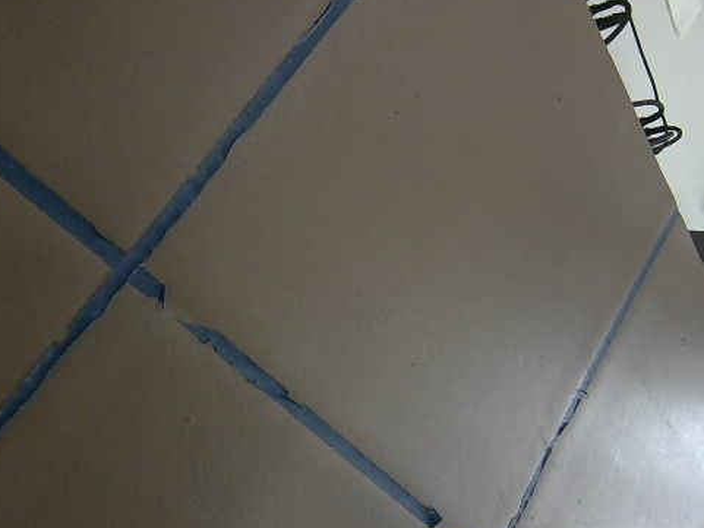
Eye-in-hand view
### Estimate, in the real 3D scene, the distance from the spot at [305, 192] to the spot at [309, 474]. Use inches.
That's roughly 6.8 in.

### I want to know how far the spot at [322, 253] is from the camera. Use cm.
Depth: 40.9 cm.

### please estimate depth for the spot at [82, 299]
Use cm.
32.2 cm.

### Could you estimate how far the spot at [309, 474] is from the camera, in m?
0.417 m or so.

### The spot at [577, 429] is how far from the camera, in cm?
Somewhere near 60.6 cm.

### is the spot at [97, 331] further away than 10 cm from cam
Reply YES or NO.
YES

